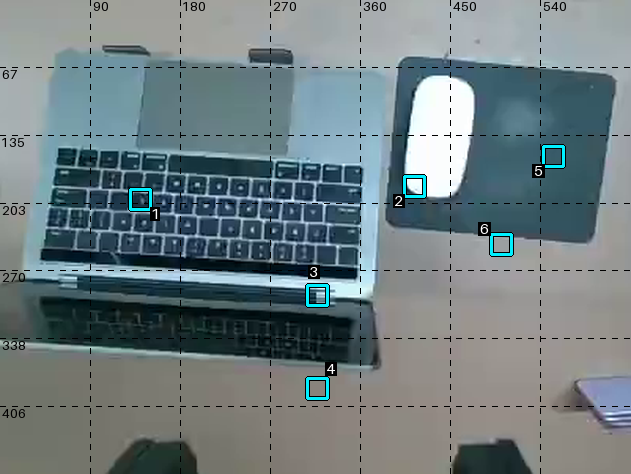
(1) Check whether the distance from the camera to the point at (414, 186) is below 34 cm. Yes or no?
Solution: no
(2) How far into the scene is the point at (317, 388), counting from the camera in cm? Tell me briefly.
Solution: Estimated at 63.2 cm.
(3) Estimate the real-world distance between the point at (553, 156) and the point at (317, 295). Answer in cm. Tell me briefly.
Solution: Best guess: 26.8 cm.
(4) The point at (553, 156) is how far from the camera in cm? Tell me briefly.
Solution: 57.7 cm or so.
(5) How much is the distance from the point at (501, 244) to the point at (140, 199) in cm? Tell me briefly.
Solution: It's about 34.2 cm.
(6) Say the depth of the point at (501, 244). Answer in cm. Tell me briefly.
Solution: Maybe 59.4 cm.
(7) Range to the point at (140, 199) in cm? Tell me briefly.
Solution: It's about 54.9 cm away.
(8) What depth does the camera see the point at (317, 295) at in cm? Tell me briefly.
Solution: It's roughly 52.2 cm from the lens.
